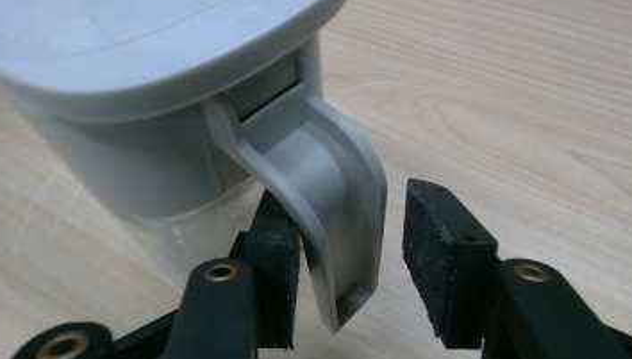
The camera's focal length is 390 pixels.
(1) I'd like to know which is nearer the camera: the spot at <472, 13> or the spot at <422, 152>.
Solution: spot at <422, 152>
(2) How much larger is the depth of the spot at <479, 38> than that of the spot at <158, 343>? Measure in inches. Number only.
Solution: 7.2
(3) What's the camera depth reading for the spot at <263, 236>? Measure in inches. Number only.
Solution: 3.0
(4) Say the depth of the spot at <54, 274>. Measure in inches. Number only.
Solution: 6.4
(5) Let me know the depth of the spot at <627, 40>. Measure in inches. Number only.
Solution: 9.6
(6) Now find how far the spot at <472, 13> is from the spot at <479, 38>. Measure in inches. Number only.
Solution: 1.1
